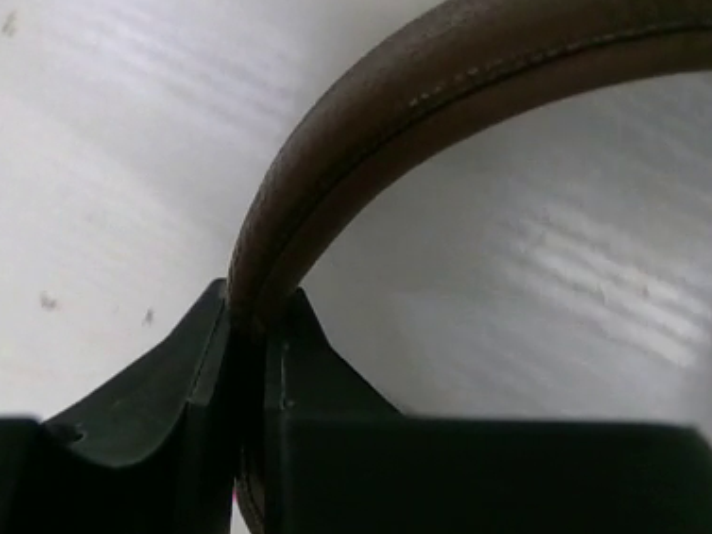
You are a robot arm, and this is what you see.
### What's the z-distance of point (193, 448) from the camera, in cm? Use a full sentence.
In this image, the depth of point (193, 448) is roughly 7.0 cm.

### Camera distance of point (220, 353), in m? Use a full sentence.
From the lens, point (220, 353) is about 0.103 m away.

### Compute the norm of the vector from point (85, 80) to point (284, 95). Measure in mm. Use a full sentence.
Point (284, 95) lies at a distance from point (85, 80) of about 40 mm.

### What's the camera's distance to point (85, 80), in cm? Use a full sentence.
Measured from the camera, point (85, 80) is 13.9 cm away.

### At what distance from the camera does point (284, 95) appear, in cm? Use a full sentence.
The estimated depth of point (284, 95) from the camera is 13.5 cm.

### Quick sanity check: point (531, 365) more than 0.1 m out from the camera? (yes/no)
Yes

